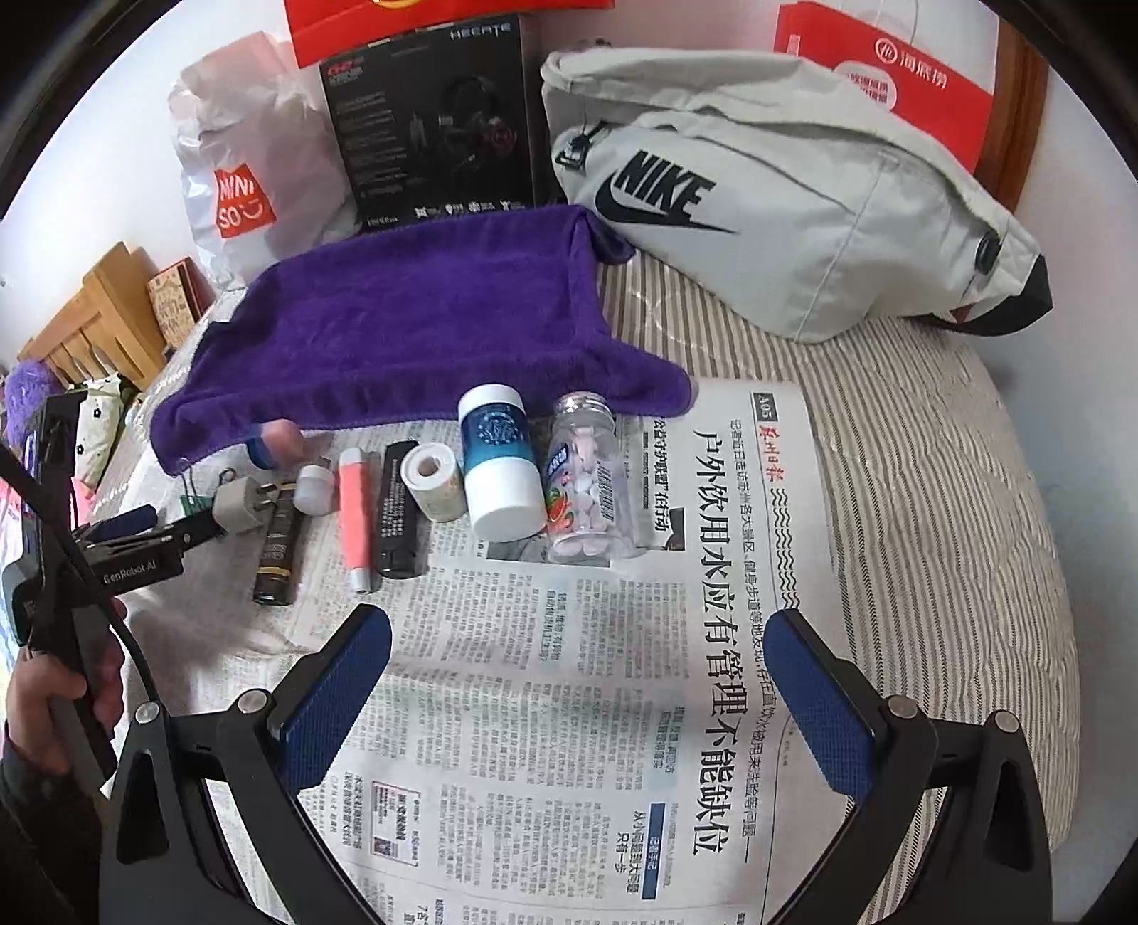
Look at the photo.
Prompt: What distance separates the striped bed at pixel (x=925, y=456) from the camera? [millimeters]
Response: 230

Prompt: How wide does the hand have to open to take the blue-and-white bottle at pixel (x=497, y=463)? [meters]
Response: 0.035

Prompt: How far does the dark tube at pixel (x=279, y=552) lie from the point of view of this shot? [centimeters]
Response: 19.8

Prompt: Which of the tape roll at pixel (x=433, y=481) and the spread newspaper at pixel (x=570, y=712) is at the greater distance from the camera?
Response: tape roll

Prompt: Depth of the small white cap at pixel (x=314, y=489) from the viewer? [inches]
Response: 8.3

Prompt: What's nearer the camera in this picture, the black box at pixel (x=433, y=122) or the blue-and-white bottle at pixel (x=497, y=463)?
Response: blue-and-white bottle

